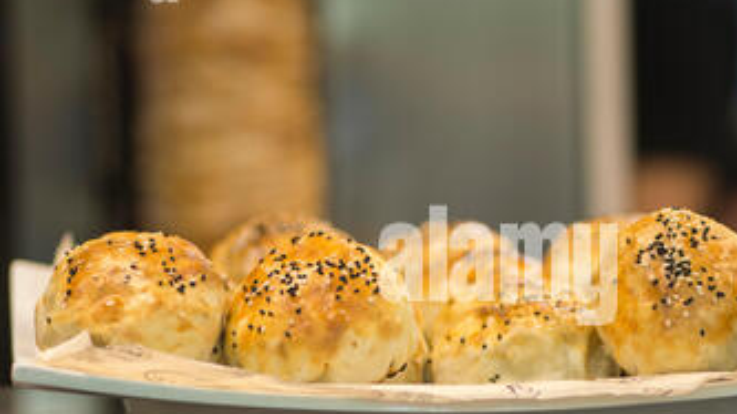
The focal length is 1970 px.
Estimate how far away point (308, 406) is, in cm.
81.1
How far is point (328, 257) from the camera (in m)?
0.862
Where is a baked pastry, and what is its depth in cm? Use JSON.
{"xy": [324, 315], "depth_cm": 84.6}
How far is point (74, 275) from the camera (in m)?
0.858
